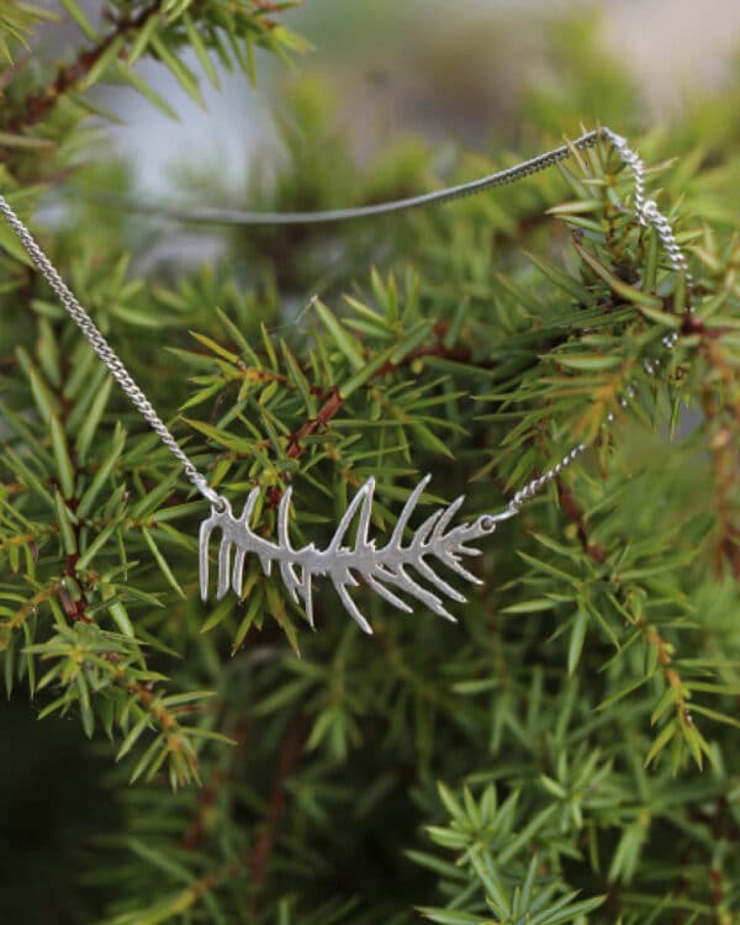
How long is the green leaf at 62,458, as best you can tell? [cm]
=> 1.2 cm
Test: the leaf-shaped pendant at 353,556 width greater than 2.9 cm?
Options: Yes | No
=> No
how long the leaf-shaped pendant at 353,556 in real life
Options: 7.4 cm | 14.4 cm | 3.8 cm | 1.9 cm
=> 3.8 cm
